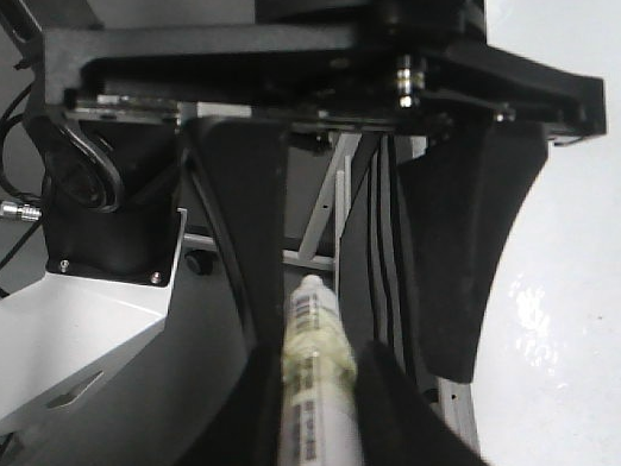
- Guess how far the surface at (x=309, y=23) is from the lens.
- 0.128 m.
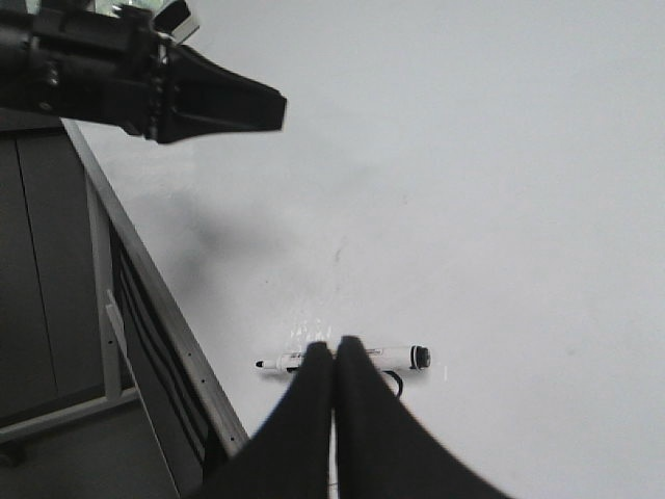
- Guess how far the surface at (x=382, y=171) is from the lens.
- 0.449 m.
